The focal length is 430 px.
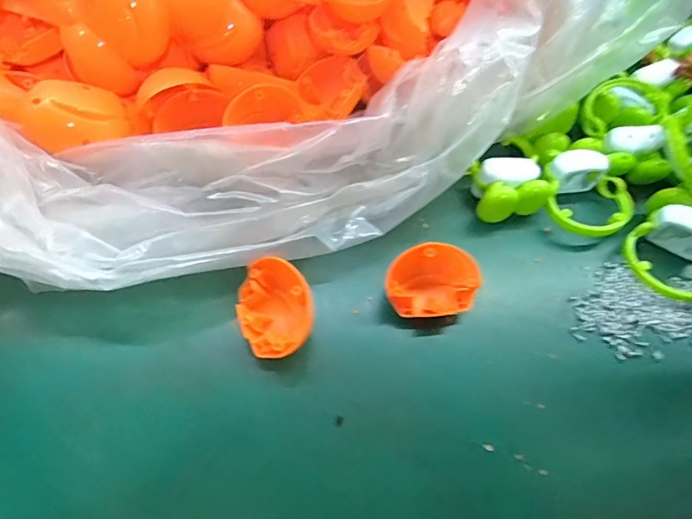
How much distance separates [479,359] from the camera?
1.355 ft

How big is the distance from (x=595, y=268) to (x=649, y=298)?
5.7 cm

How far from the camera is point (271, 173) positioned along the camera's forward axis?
398 millimetres

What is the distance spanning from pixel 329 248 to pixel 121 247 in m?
0.19

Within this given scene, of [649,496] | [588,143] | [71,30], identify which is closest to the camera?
[649,496]

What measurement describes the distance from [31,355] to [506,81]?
0.50m

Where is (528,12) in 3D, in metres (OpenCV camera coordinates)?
(0.173, -0.235, 0.405)

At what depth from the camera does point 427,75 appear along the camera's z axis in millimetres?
425

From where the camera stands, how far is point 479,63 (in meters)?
0.40

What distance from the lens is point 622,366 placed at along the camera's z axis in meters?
0.41

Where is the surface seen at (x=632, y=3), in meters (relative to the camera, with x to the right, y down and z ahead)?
(0.339, -0.302, 0.503)

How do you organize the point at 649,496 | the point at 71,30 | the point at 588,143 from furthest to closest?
1. the point at 588,143
2. the point at 71,30
3. the point at 649,496

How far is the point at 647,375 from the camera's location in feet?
1.34

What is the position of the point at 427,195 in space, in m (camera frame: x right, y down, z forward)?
(0.084, -0.067, 0.442)

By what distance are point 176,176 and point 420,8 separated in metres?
0.32

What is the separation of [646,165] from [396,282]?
0.32m

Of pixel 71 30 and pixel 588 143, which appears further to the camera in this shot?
pixel 588 143

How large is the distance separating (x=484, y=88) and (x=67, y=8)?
15.88 inches

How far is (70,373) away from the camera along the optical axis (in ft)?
1.24

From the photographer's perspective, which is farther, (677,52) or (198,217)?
(677,52)

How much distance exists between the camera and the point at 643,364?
0.41m

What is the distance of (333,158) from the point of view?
410 millimetres

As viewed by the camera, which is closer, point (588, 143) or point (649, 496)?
point (649, 496)
